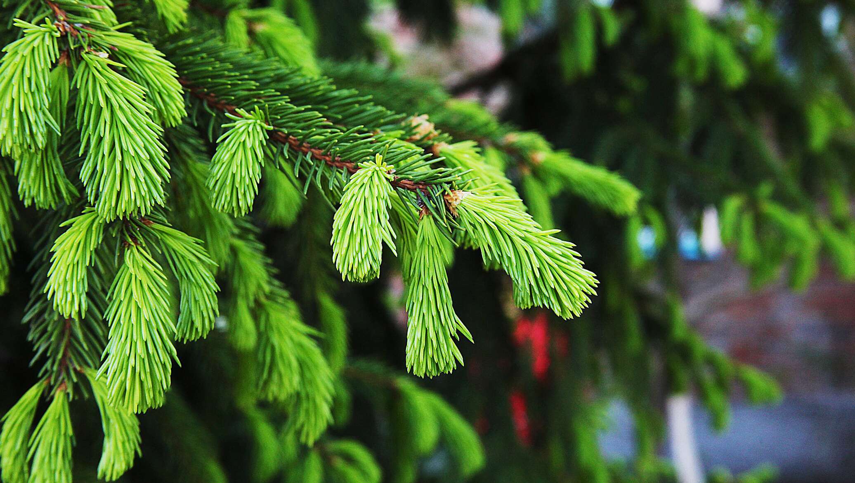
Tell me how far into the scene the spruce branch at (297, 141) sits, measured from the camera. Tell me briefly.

In camera coordinates, the spruce branch at (297, 141) has a depth of 25.8 cm.

